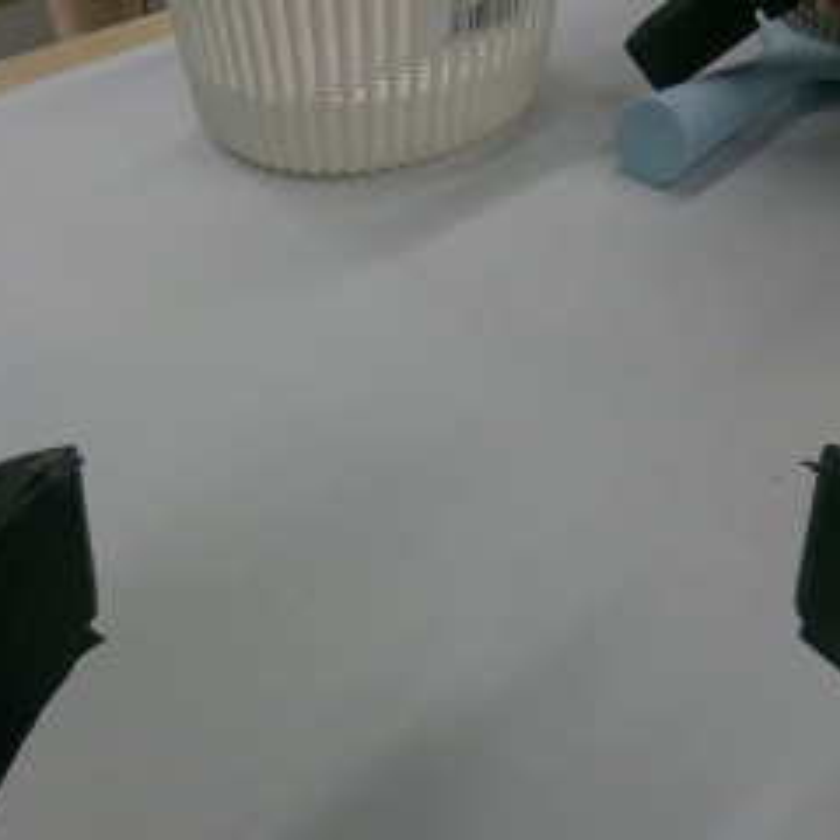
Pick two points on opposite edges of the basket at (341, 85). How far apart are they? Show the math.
Actual size ≈ 13.3 cm
Edge pixels: (190, 87), (537, 87)
Size in the image = 537 − 190 = 347 px
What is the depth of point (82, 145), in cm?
31.7
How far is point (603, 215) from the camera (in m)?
0.272
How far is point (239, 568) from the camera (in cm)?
17.7
